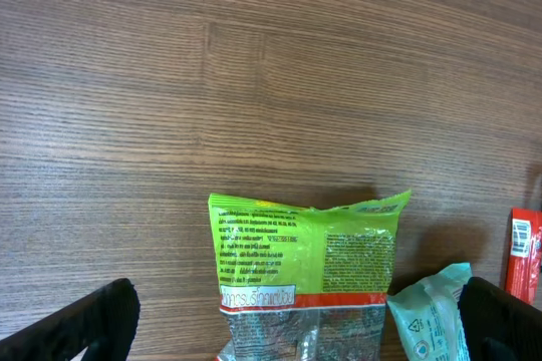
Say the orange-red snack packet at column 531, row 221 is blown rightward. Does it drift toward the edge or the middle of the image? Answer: the edge
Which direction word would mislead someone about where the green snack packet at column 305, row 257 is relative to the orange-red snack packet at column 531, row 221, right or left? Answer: right
